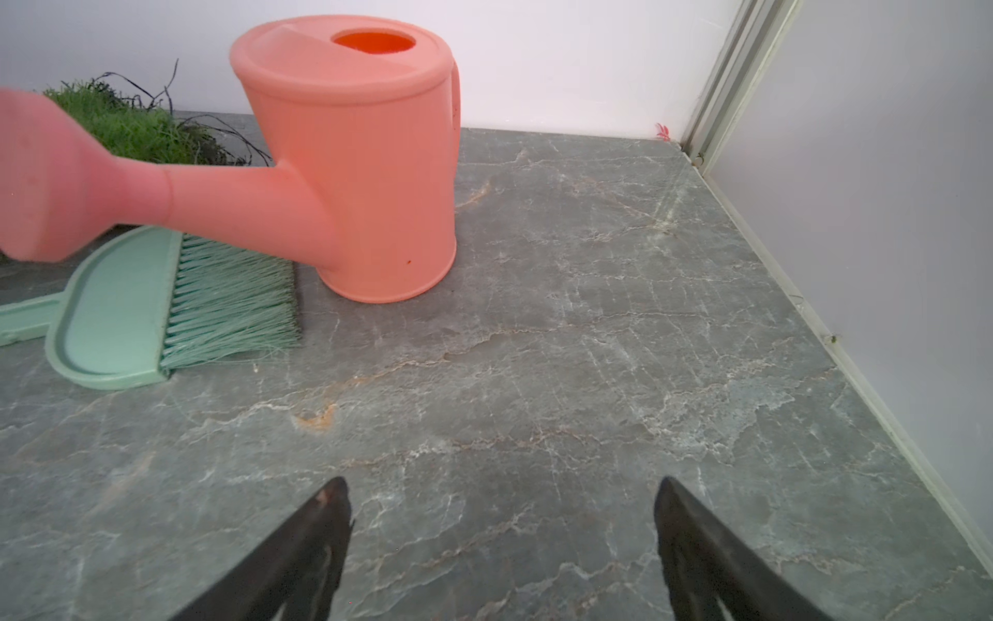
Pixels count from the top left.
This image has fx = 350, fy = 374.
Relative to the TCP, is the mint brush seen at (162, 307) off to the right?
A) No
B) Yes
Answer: A
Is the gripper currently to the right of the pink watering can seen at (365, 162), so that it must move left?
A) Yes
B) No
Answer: A
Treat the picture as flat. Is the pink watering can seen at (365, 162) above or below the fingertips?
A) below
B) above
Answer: B
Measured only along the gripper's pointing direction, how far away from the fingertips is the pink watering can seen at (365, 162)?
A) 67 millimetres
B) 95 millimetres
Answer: B
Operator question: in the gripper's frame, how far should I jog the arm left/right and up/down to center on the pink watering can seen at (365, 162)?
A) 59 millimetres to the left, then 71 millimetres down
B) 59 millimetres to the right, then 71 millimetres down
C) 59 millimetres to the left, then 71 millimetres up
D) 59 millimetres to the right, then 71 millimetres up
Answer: C
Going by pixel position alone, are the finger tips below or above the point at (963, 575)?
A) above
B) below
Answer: A
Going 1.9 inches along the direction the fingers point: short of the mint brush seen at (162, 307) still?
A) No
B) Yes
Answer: B
